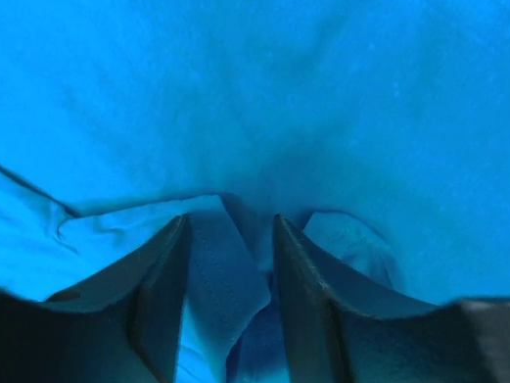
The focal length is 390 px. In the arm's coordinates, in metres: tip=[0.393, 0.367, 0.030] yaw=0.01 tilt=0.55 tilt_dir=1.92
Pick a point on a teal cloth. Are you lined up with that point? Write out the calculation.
Teal cloth: pixel (221, 270)
Spot straight below the gripper: (236, 211)
Error right in the image: about -0.004 m
Error up in the image: about -0.021 m
Image right, in the arm's axes = (cos(yaw), sin(yaw)) = (cos(0.01), sin(0.01)) = (1.000, 0.010)
Image up, in the arm's axes = (-sin(yaw), cos(yaw)) = (-0.010, 1.000)
Move = error right * image right + error up * image up = -0.004 * (1.000, 0.010) + (-0.021) * (-0.010, 1.000) = (-0.004, -0.021) m
Target = tip + move = (0.393, 0.367) + (-0.004, -0.021) = (0.389, 0.346) m
Distance to move = sqrt((-0.004)^2 + (-0.021)^2) = 0.021 m
Lined up (within 0.02 m)? 0.021 >= 0.02, so no
